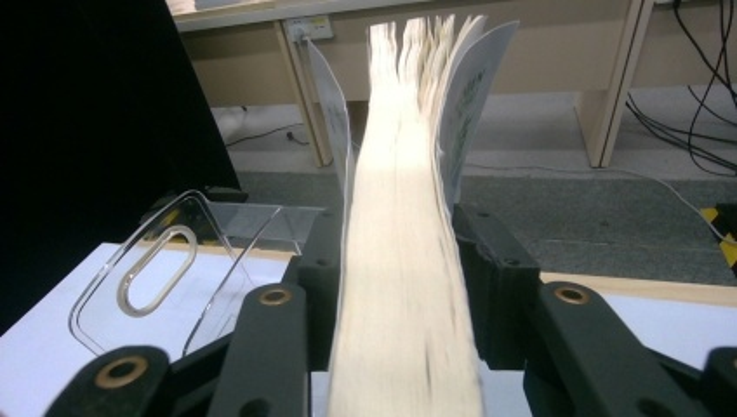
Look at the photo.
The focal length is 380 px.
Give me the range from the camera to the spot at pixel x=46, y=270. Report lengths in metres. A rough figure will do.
1.20

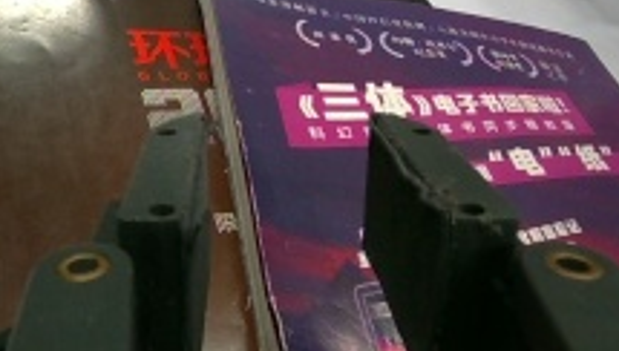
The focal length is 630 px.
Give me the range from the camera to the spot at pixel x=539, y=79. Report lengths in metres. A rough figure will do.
0.26

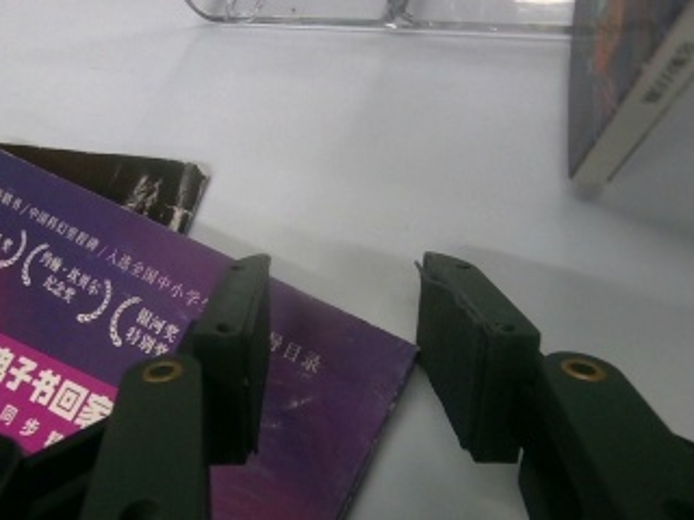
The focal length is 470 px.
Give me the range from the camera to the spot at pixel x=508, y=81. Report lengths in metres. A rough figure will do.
0.13

